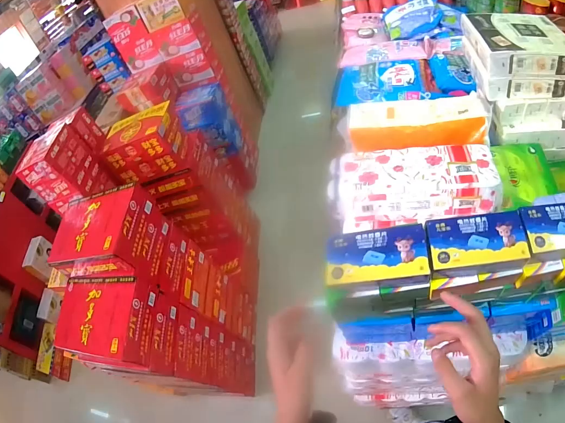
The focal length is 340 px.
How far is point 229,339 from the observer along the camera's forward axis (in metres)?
1.453

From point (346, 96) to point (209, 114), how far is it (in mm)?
911

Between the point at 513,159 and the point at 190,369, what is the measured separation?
4.311 ft

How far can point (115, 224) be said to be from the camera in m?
0.963

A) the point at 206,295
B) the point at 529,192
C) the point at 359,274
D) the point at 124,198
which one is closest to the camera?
the point at 359,274

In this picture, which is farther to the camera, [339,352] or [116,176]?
[116,176]

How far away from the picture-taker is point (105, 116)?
1816mm

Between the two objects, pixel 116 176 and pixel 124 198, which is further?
pixel 116 176

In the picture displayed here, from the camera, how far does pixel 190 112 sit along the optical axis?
6.101 ft

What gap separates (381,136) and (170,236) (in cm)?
82.0

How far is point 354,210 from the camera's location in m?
0.887

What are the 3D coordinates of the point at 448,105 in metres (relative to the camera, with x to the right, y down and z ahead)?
(0.494, -0.331, 0.895)

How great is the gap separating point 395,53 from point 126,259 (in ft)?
4.452

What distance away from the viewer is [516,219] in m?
0.360

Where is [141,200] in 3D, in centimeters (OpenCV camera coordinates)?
(-47.3, -4.1, 105.2)

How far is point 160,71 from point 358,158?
147.9cm

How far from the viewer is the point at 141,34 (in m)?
1.648

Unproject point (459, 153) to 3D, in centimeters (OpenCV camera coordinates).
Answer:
(49.1, -16.8, 83.7)

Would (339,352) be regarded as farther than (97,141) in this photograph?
No

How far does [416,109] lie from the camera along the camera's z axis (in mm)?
922

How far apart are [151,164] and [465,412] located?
1.371 m

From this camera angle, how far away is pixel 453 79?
112.4 centimetres

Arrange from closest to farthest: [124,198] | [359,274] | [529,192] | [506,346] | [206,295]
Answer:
1. [359,274]
2. [506,346]
3. [529,192]
4. [124,198]
5. [206,295]
